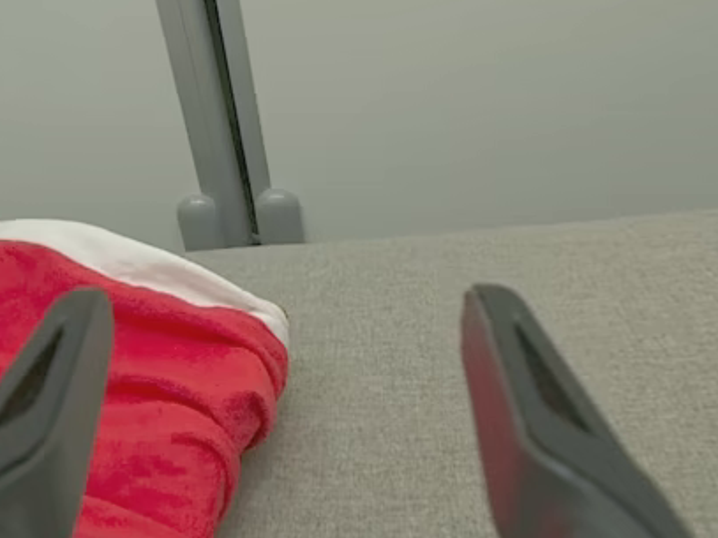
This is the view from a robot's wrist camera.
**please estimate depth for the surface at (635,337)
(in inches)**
Depth: 12.8 in.

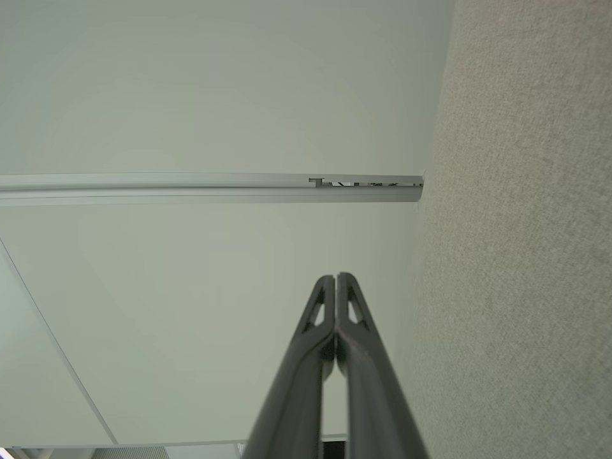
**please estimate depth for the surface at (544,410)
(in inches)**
Depth: 6.3 in.

